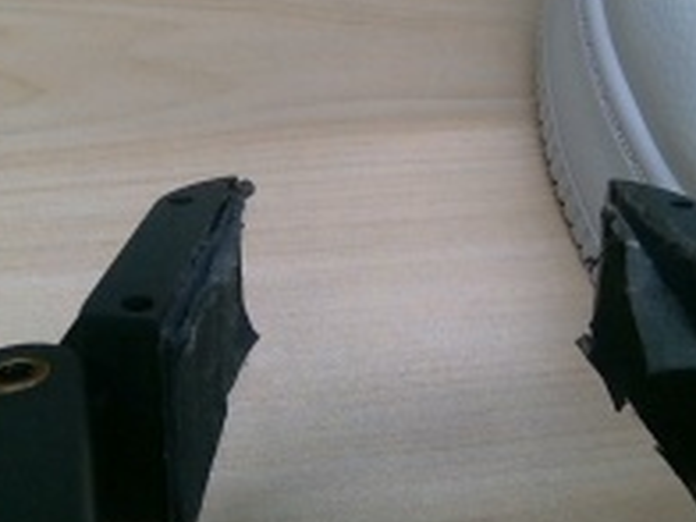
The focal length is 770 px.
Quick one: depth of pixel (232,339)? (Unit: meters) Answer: roughly 0.101 meters
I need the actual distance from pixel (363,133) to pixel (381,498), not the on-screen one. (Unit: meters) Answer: roughly 0.080 meters
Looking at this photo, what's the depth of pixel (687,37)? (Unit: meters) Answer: roughly 0.132 meters
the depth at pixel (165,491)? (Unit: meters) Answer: roughly 0.077 meters
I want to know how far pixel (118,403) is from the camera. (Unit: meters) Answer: roughly 0.075 meters
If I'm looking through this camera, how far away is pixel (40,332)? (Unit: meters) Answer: roughly 0.134 meters
